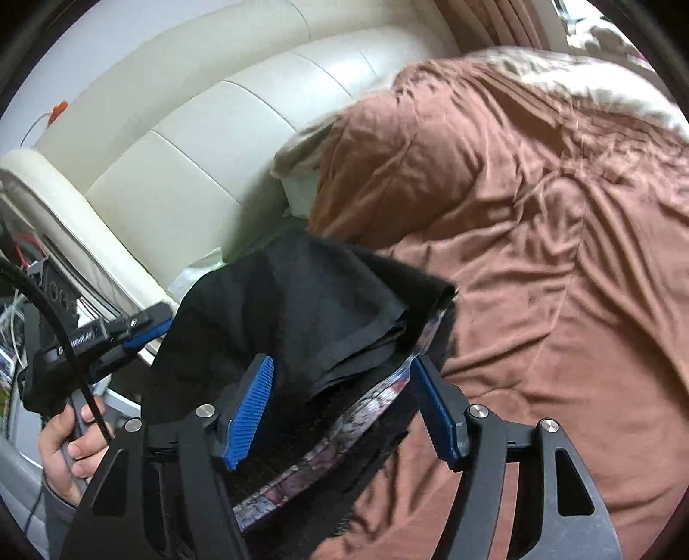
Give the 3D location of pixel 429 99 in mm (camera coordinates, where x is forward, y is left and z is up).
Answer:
(288, -126, 268)

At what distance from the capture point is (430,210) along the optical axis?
0.268 meters

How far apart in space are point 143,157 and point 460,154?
60.2 centimetres

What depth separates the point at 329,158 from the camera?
1.048 feet

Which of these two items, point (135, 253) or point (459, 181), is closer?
point (459, 181)

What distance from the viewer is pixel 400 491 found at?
0.409 feet

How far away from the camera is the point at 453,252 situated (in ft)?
0.738

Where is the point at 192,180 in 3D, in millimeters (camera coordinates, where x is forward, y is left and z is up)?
(474, 313, 235)

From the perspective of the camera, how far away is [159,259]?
468 millimetres

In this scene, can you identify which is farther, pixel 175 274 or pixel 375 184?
pixel 175 274

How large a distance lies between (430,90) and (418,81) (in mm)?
46

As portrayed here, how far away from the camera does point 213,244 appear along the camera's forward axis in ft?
1.735

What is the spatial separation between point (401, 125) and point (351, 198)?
11.6 cm

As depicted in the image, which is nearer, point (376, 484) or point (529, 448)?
point (529, 448)

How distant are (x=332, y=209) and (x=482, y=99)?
330mm

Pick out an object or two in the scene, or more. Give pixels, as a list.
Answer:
- patterned band (345,435)

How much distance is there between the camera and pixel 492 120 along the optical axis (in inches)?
11.47

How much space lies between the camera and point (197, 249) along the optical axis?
0.509 meters
